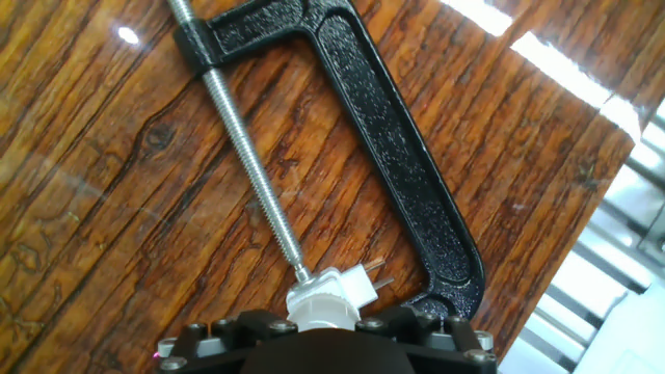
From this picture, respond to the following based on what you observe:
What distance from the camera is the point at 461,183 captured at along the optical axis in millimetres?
367

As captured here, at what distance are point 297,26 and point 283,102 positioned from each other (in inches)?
2.27

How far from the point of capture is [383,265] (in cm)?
36.5

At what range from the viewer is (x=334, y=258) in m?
0.366

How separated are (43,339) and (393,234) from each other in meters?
0.284

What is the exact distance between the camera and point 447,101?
369mm

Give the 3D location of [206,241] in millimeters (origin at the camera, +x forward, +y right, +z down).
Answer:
(366, -101, 46)

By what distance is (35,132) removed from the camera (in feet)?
1.205

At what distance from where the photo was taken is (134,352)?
365mm

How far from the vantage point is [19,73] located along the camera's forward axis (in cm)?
36.8

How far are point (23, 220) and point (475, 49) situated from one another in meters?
0.377

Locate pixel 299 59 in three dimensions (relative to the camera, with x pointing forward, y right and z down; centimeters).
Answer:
(36.9, -2.8, -9.7)

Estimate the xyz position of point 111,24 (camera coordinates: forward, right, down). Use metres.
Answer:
(0.369, -0.175, -0.124)

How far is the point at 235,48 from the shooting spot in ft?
1.151

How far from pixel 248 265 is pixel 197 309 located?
5.2cm

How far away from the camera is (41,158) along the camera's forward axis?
1.204 ft

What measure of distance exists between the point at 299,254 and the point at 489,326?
15.8 centimetres

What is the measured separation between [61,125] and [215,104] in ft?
0.414
